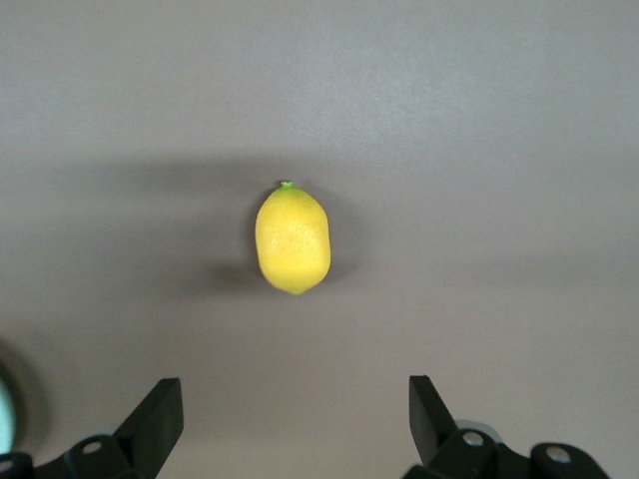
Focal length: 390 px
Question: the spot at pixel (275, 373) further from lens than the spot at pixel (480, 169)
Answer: yep

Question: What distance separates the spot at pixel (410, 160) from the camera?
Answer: about 32.8 centimeters

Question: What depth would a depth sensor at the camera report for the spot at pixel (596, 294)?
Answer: about 36.7 centimeters

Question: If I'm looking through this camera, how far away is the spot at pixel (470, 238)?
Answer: about 34.9 centimeters

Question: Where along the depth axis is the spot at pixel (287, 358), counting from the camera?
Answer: about 38.0 centimeters

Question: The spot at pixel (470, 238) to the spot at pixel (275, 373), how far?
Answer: about 22.9 centimeters

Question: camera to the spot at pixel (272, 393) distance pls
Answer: about 39.1 centimeters

